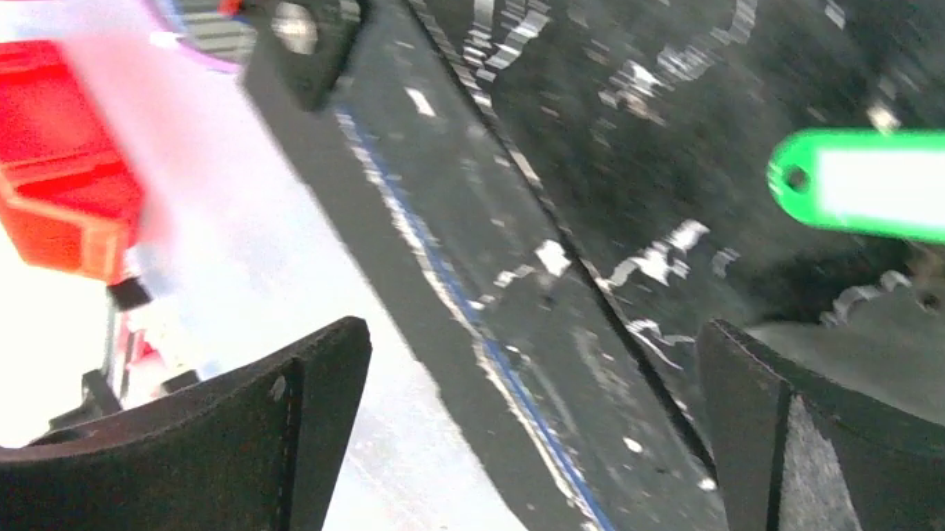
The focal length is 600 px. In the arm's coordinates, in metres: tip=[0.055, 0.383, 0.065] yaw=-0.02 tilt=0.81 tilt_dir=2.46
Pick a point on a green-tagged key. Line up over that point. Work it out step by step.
Green-tagged key: at (898, 184)
Going straight down, the gripper lands at: (638, 265)
Gap right in the image ≈ 0.066 m
Gap up in the image ≈ 0.039 m
Image right, in the arm's axes = (cos(yaw), sin(yaw)) = (cos(-0.02), sin(-0.02)) = (1.000, -0.020)
Image up, in the arm's axes = (-sin(yaw), cos(yaw)) = (0.020, 1.000)
Move = gap right * image right + gap up * image up = 0.066 * (1.000, -0.020) + 0.039 * (0.020, 1.000) = (0.067, 0.038) m
Target = tip + move = (0.055, 0.383) + (0.067, 0.038) = (0.122, 0.421) m
Distance to move = sqrt(0.067^2 + 0.038^2) = 0.077 m
Already lined up (within 0.02 m)? 0.077 >= 0.02, so no
